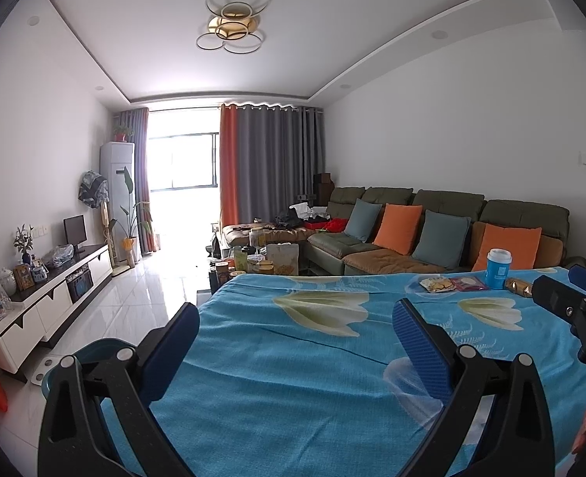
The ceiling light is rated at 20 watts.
**What is the depth value of the bright blue cloth seen at (294, 372)?**
0.22 meters

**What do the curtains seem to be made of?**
Fabric

**Would the spot at (213, 218) be farther from the viewpoint than the spot at (132, 286)?**
Yes

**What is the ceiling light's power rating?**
20 watts

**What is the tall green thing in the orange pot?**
It is a potted plant.

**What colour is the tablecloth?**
Blue

